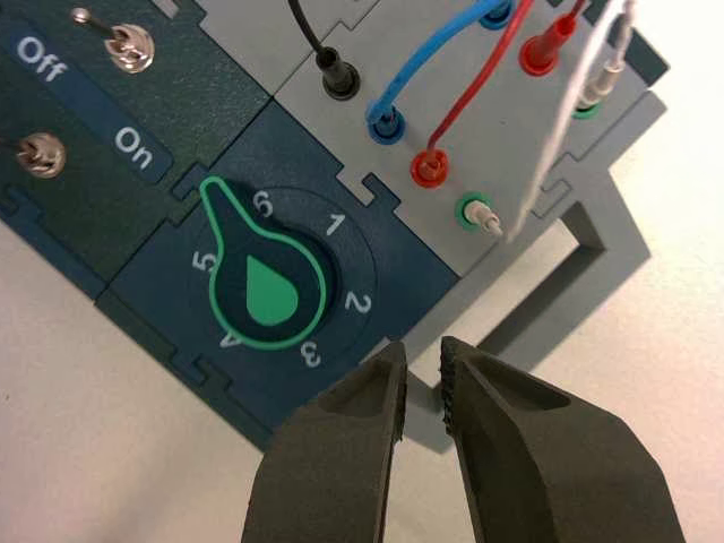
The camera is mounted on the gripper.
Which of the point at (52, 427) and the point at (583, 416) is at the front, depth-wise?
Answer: the point at (583, 416)
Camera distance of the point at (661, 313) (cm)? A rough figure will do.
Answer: 26 cm
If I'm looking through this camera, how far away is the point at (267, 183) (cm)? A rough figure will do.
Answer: 19 cm
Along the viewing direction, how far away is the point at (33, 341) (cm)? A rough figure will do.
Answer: 30 cm
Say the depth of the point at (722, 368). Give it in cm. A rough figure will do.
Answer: 27 cm
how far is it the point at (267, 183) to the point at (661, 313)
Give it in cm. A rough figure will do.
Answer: 23 cm
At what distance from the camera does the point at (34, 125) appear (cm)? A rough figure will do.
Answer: 19 cm
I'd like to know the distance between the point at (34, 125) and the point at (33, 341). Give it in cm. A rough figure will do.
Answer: 16 cm
